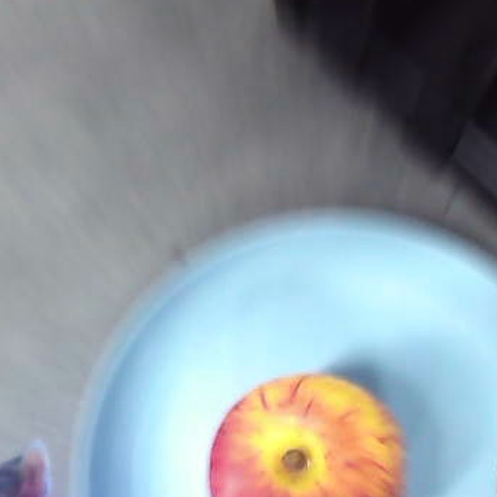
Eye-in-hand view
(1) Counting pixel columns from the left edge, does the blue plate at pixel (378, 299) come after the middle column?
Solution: Yes
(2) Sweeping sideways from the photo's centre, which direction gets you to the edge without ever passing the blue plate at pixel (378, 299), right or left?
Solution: Left
